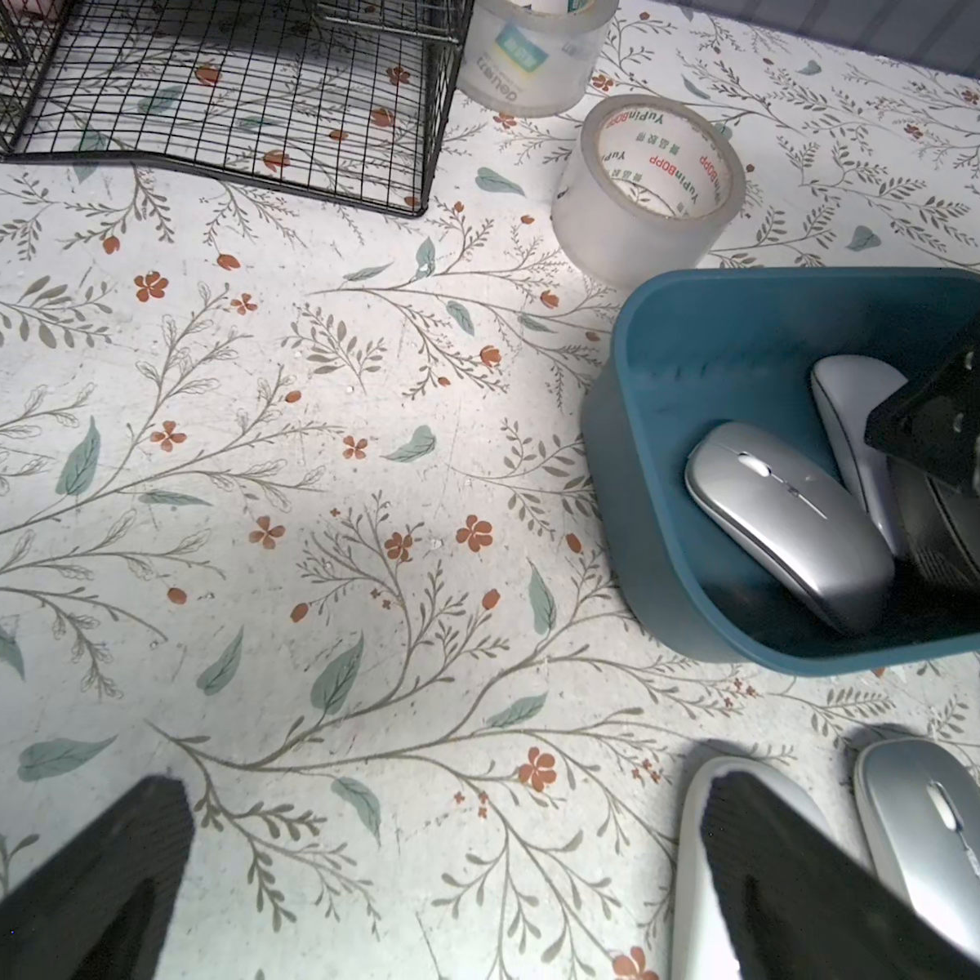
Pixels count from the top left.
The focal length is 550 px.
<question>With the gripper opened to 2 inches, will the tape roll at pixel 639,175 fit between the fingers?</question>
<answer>No</answer>
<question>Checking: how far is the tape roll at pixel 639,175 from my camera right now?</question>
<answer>Around 34.6 centimetres</answer>
